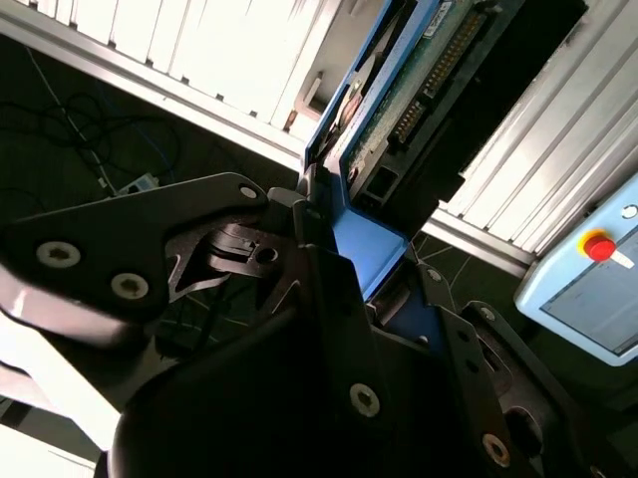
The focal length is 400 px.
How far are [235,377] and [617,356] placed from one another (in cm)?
67.5

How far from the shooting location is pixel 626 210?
444 mm

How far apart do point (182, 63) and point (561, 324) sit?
1.881 feet

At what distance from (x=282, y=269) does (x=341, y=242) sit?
0.081 feet

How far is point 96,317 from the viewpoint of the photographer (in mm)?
63

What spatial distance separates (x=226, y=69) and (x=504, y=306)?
1.59m

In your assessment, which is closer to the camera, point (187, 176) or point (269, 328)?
point (269, 328)

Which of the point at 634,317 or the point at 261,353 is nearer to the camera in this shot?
the point at 261,353

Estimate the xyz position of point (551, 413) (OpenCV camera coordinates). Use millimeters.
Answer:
(58, 44, 97)

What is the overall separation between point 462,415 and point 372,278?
0.203 ft

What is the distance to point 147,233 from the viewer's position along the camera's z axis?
0.08 meters

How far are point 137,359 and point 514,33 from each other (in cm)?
11.6

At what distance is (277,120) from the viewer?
44.0 centimetres

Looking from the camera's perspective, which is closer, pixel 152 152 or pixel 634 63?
pixel 634 63

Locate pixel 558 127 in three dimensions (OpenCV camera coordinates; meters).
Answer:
(0.270, -0.123, 0.438)

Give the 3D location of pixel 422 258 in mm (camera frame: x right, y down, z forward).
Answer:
(404, 83, 1525)

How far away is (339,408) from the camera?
2.49 inches

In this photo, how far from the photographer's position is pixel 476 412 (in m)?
0.08

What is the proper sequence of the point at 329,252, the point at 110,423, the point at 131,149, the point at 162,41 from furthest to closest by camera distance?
the point at 131,149
the point at 162,41
the point at 329,252
the point at 110,423

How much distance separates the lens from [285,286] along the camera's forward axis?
0.322 feet

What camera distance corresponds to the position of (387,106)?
0.458ft

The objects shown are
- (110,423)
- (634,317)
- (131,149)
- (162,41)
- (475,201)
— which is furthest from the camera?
(131,149)

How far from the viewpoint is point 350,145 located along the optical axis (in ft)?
0.51
